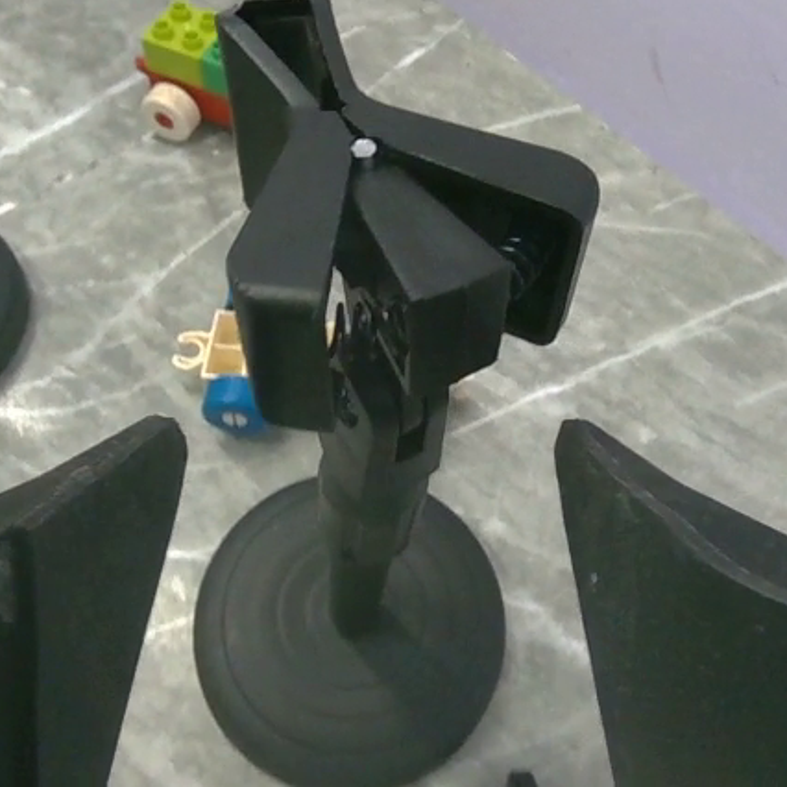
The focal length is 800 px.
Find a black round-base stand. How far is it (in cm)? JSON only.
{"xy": [344, 712], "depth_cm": 26.0}
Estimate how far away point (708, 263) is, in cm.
39.4
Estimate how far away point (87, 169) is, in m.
0.39
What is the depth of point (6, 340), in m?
0.33
